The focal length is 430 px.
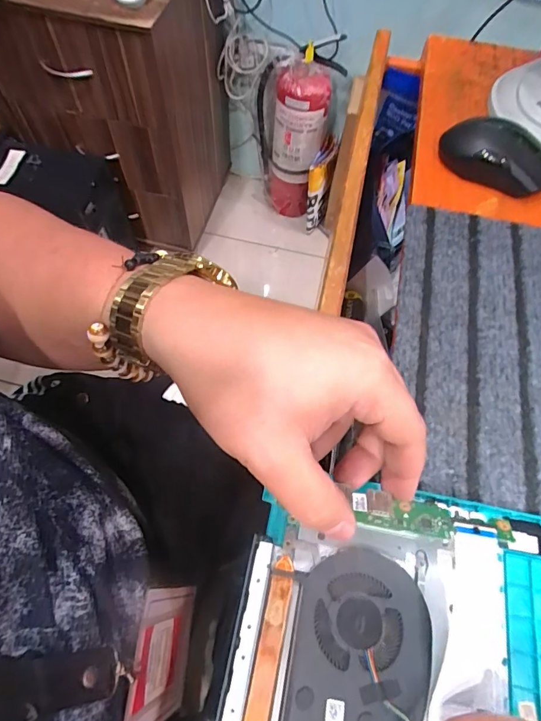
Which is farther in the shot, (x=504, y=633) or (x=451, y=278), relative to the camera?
(x=451, y=278)

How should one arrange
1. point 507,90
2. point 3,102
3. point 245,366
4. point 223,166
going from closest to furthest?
point 245,366
point 507,90
point 3,102
point 223,166

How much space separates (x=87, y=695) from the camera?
0.245 m

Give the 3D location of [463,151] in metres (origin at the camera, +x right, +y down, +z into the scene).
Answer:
(0.171, -0.185, 0.374)

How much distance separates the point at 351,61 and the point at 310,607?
52.70 inches

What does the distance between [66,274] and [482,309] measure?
287 millimetres

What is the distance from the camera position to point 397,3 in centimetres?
96.7

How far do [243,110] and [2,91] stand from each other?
2.204 feet

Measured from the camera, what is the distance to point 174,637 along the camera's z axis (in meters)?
0.360

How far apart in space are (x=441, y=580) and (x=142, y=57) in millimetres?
1022

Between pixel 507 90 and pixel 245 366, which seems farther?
pixel 507 90

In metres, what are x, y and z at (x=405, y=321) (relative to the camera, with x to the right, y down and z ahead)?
(0.101, -0.030, 0.319)

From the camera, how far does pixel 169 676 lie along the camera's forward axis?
350mm

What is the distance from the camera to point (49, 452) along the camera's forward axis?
0.329 m

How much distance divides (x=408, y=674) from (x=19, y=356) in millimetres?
302

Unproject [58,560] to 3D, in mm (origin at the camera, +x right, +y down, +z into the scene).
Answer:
(-128, 120, 263)

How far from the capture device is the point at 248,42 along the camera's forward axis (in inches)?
48.89

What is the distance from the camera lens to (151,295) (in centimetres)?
19.9

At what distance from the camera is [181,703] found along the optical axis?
0.387m

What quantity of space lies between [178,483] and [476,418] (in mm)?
277

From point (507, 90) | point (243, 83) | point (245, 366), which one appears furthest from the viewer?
point (243, 83)

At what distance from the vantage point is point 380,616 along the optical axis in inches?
8.80

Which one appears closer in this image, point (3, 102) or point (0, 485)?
point (0, 485)
